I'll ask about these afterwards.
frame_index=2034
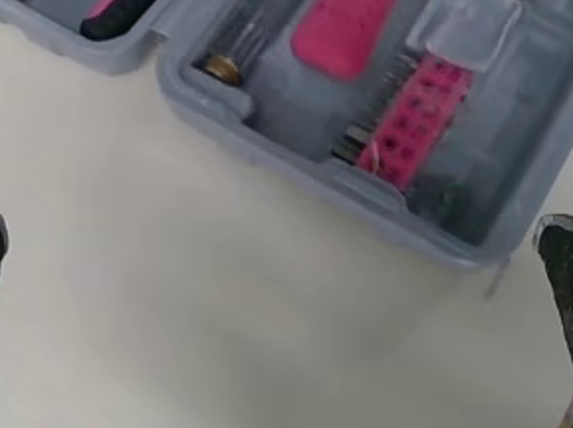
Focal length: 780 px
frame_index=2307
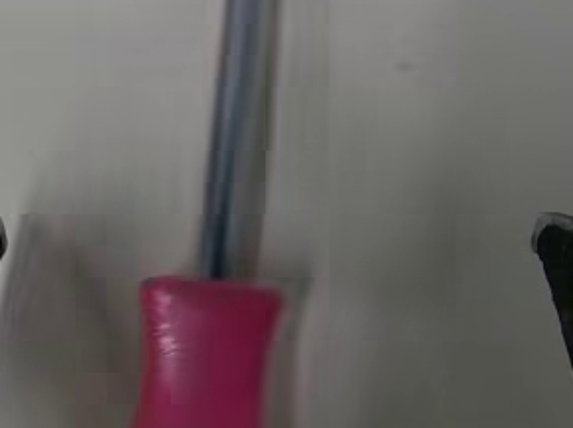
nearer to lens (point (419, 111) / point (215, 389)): point (215, 389)
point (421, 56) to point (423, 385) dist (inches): 1.9
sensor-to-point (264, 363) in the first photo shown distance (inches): 9.0
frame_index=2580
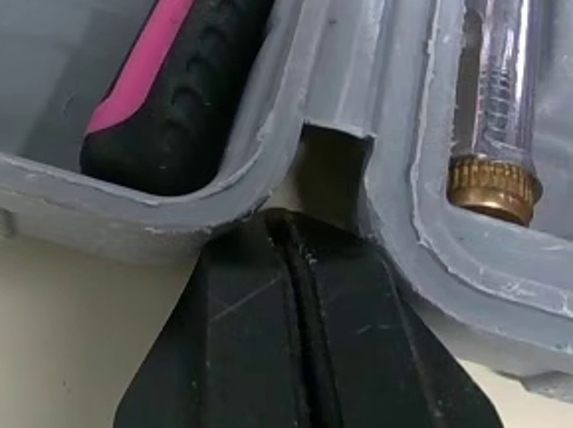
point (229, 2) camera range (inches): 3.6
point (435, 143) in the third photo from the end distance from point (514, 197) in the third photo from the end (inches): 1.1
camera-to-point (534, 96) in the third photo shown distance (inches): 4.2
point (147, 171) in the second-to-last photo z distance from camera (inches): 4.3
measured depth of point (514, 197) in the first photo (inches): 9.4
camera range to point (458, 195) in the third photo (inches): 3.7
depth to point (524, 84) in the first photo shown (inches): 10.1
